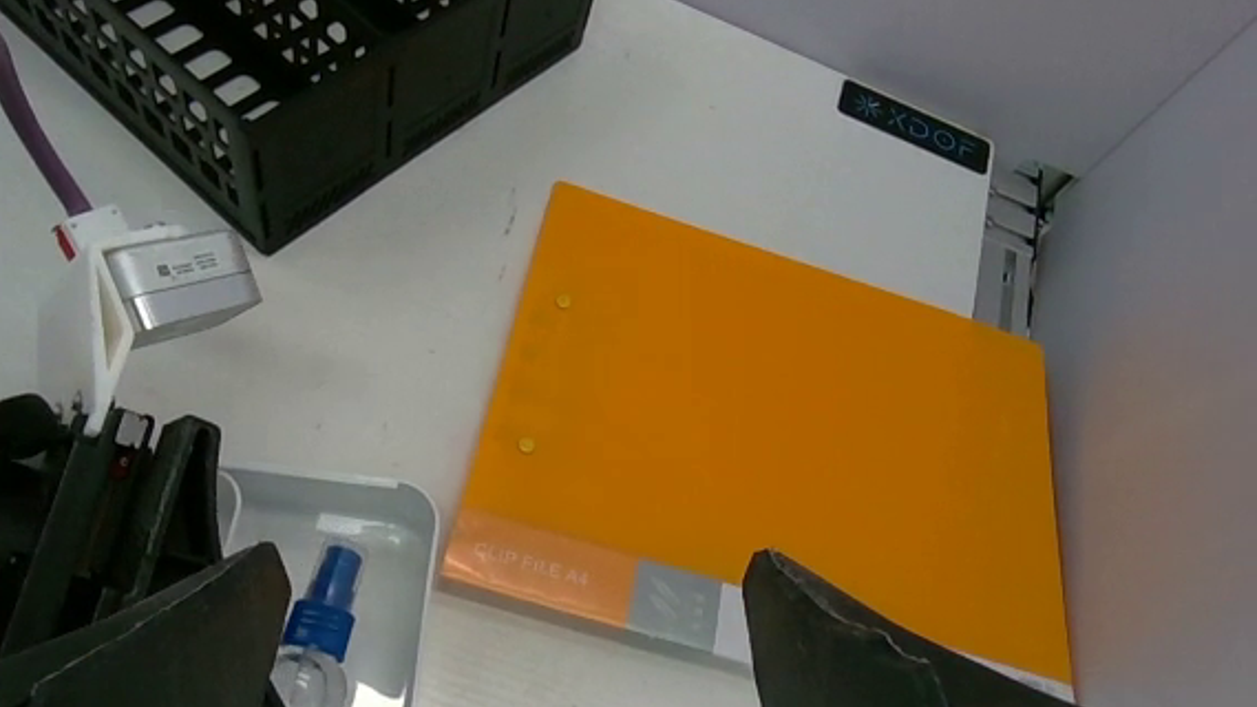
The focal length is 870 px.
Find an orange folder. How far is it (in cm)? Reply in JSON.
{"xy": [772, 460], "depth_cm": 44.3}
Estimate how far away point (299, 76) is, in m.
0.475
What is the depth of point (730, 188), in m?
0.523
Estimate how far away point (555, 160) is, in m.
0.503
